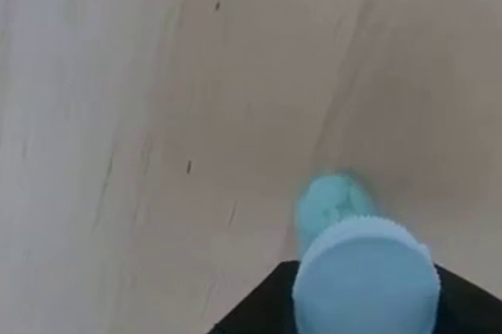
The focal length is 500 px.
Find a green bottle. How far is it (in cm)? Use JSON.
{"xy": [359, 291], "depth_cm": 8.8}
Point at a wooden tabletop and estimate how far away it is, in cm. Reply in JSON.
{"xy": [48, 130], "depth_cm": 15.0}
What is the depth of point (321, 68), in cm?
13.5
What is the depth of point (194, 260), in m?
0.156
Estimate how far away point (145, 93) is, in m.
0.143
